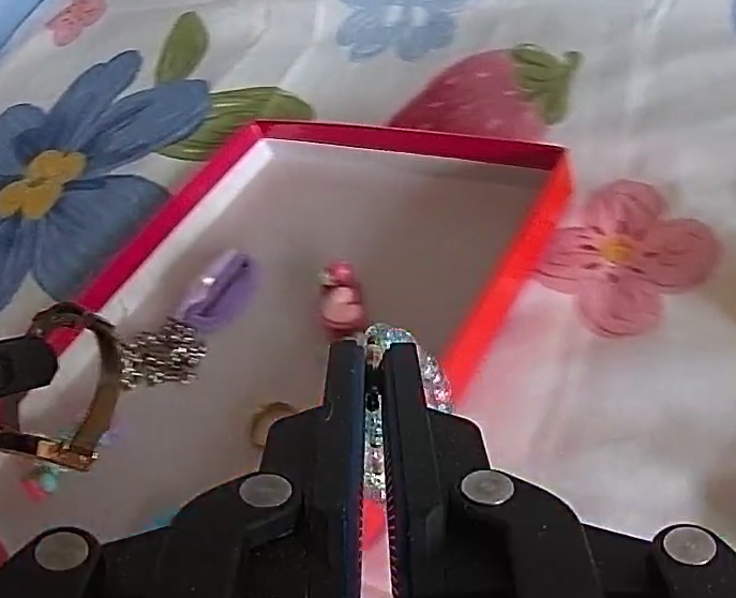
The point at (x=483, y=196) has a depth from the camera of 31.6 centimetres.
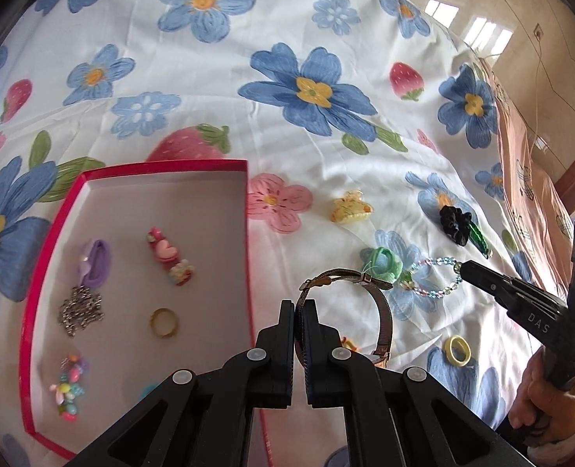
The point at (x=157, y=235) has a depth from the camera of 19.1 centimetres.
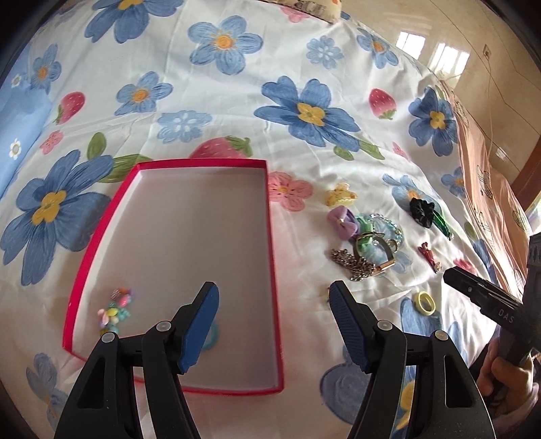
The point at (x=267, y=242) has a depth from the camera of 23.6 centimetres.
